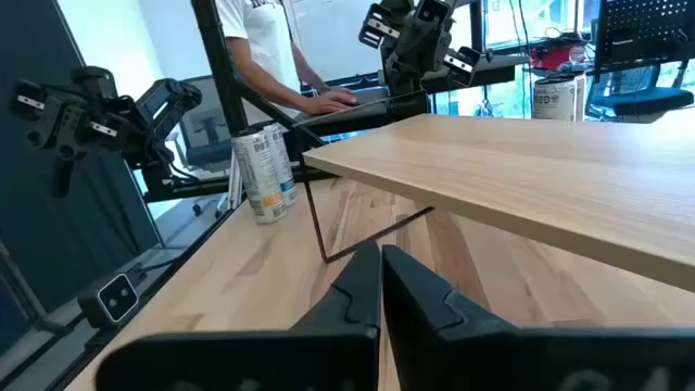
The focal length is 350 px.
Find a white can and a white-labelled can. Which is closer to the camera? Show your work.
White can: at (554, 88), depth ≈ 50.6 cm
White-labelled can: at (250, 144), depth ≈ 55.8 cm
Comparison: 50.6 < 55.8
Closer: white can
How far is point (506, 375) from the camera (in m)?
0.037
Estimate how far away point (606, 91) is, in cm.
276.9
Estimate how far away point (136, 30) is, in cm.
292.0
